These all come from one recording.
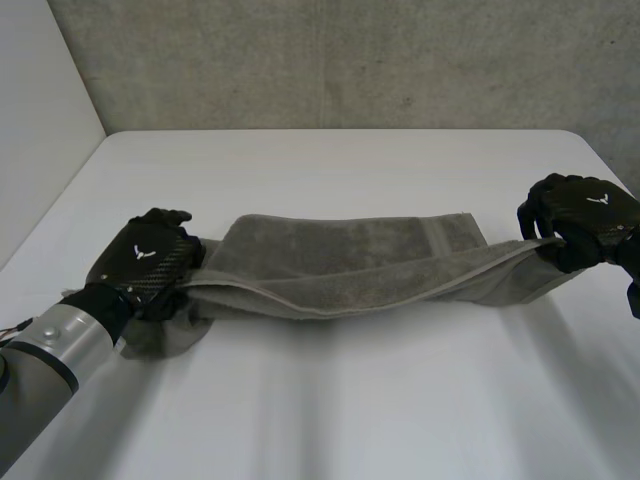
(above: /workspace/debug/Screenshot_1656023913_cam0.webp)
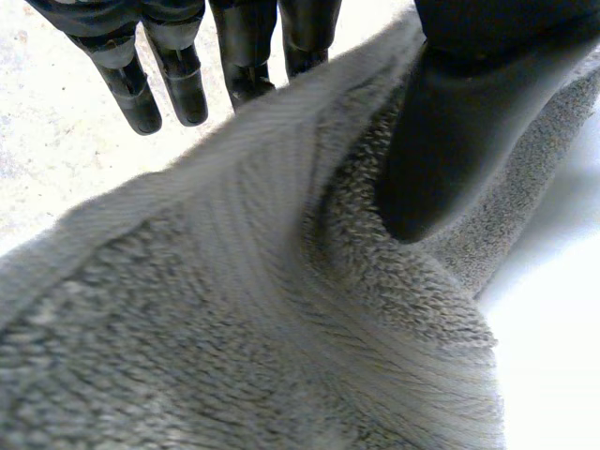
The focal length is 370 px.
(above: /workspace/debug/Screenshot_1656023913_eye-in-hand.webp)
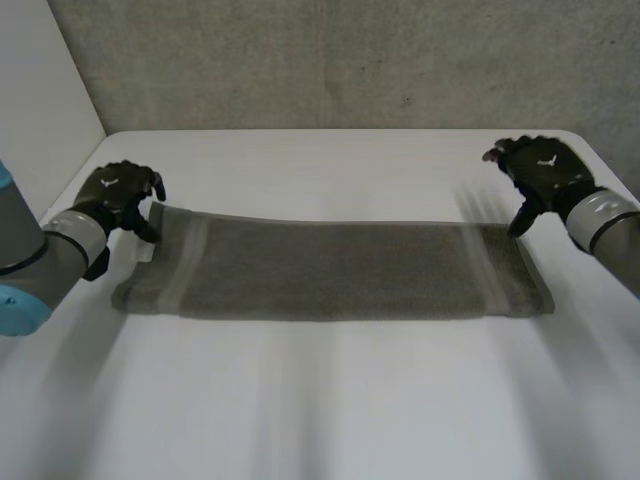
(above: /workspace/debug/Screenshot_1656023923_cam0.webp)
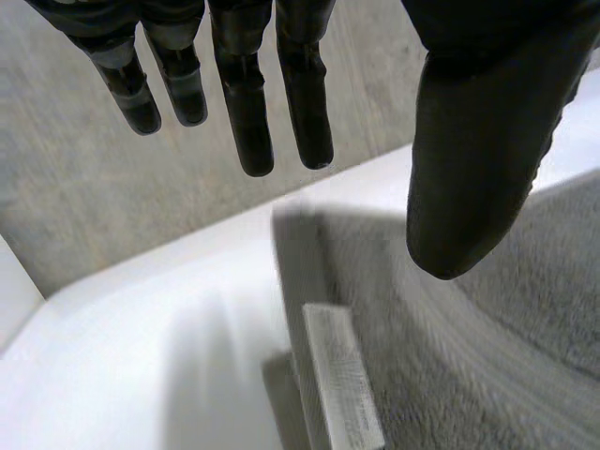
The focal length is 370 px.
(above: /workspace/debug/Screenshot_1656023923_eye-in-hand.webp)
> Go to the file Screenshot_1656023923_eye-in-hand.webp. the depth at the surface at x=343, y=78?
about 0.593 meters
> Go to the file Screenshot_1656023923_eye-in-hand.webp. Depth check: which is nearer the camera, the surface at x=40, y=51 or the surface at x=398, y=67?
the surface at x=40, y=51
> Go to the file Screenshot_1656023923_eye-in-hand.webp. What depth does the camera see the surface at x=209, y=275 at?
about 0.432 meters
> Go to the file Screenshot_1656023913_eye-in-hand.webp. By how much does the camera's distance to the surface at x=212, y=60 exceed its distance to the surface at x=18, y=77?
about 0.145 meters
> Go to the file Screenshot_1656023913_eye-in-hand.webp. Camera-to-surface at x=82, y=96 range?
about 0.602 meters
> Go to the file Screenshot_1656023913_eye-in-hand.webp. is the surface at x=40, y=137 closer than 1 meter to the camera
yes
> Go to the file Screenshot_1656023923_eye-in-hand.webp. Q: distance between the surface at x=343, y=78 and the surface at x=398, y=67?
about 0.103 meters
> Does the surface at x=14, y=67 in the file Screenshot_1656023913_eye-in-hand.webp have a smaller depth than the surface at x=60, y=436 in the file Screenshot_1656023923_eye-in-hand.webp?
no
